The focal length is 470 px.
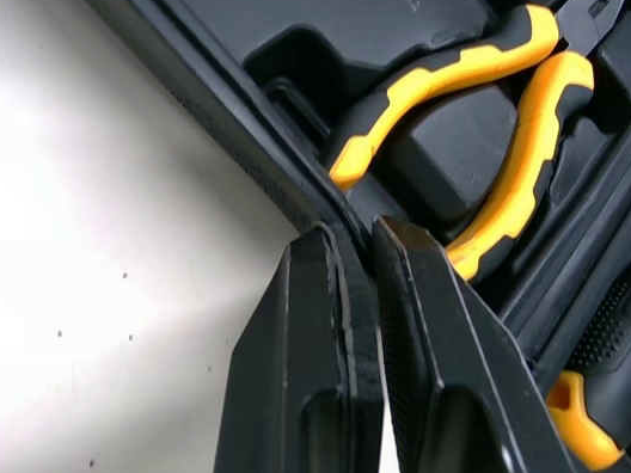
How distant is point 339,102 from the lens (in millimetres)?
121

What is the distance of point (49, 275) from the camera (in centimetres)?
10.9

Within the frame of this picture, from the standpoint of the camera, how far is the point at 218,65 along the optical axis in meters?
0.09

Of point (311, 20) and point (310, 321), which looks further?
point (311, 20)

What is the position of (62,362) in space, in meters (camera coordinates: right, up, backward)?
(-0.056, -0.028, -0.106)

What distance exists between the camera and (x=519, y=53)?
0.13 m

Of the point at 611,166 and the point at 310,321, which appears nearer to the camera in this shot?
the point at 310,321

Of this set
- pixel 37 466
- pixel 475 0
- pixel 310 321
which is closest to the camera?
pixel 310 321

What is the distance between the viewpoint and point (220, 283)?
118 mm

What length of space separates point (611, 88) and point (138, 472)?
17.3cm

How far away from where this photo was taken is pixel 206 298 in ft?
0.38

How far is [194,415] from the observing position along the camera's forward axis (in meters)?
0.11

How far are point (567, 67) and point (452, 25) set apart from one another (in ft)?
0.12

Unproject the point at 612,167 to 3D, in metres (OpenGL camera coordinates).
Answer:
(0.085, 0.020, -0.130)

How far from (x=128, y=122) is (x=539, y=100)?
113 mm

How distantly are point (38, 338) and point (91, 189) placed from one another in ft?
0.12

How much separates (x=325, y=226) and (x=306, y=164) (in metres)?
0.02

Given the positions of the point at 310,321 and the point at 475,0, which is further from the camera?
the point at 475,0

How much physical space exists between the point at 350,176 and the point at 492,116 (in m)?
0.05

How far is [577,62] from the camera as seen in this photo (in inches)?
5.38

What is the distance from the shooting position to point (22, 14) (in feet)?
0.39

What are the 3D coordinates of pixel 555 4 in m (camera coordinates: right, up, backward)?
(0.075, 0.073, -0.141)

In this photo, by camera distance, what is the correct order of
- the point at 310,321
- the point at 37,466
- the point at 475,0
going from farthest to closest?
the point at 475,0, the point at 37,466, the point at 310,321
